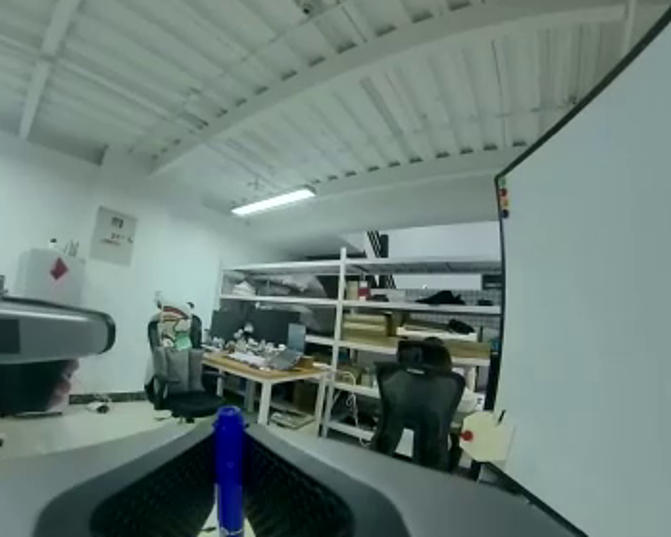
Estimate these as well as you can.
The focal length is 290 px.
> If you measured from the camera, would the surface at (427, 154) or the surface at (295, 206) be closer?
the surface at (427, 154)
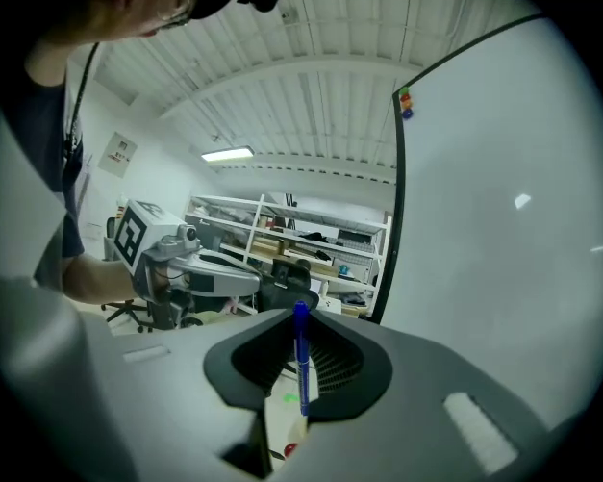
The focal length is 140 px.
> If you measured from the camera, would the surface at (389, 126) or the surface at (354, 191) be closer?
the surface at (389, 126)
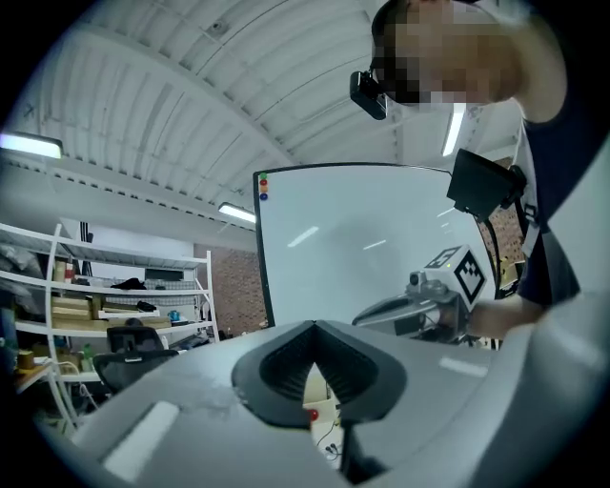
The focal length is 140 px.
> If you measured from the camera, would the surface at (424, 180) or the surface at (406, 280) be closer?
the surface at (406, 280)
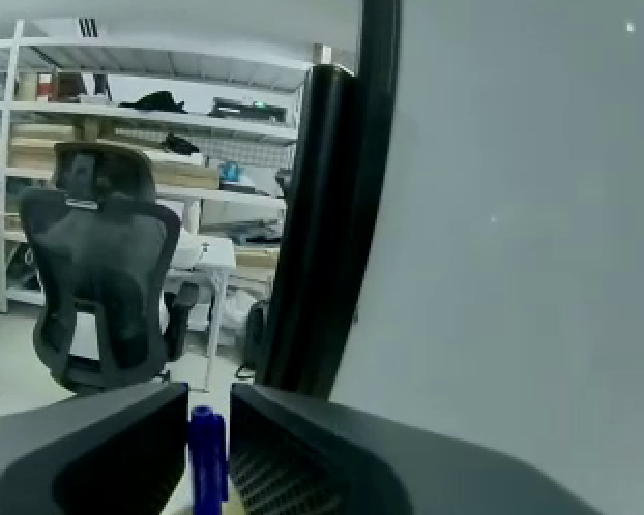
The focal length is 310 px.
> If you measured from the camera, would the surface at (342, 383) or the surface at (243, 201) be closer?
the surface at (342, 383)
